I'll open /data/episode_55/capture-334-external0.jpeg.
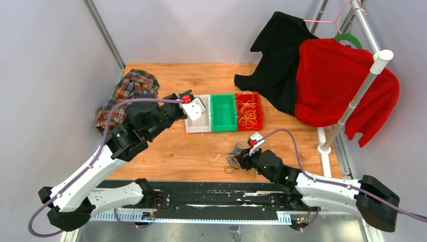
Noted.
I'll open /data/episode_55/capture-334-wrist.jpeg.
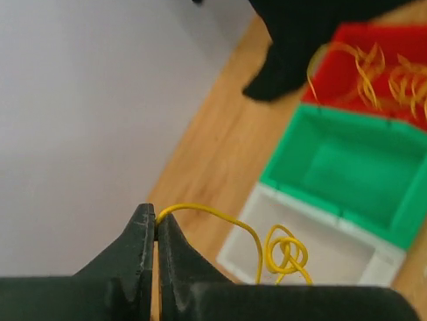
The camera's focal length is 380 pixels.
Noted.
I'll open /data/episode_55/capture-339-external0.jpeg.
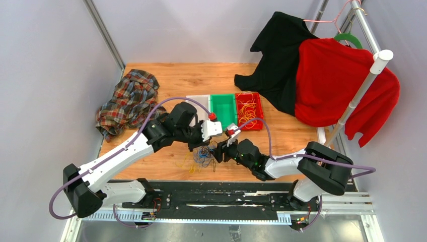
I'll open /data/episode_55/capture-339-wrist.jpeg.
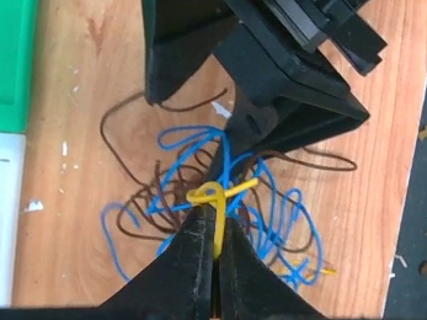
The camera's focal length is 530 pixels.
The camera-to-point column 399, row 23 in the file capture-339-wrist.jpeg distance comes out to 31 cm.
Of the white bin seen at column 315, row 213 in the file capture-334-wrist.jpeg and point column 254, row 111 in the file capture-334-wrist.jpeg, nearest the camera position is the white bin seen at column 315, row 213 in the file capture-334-wrist.jpeg.
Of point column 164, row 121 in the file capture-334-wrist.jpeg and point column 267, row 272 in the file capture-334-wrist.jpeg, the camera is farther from point column 164, row 121 in the file capture-334-wrist.jpeg.
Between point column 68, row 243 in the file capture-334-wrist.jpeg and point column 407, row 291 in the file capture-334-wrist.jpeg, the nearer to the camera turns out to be point column 407, row 291 in the file capture-334-wrist.jpeg.
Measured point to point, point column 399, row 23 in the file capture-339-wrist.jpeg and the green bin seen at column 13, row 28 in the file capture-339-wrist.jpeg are 22 cm apart.
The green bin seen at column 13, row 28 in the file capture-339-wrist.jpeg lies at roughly 30 cm from the camera.
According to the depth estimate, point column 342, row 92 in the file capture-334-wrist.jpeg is 56 cm from the camera.
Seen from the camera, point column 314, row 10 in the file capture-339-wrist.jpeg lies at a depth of 14 cm.
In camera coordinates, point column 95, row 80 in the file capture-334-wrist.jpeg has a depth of 64 cm.
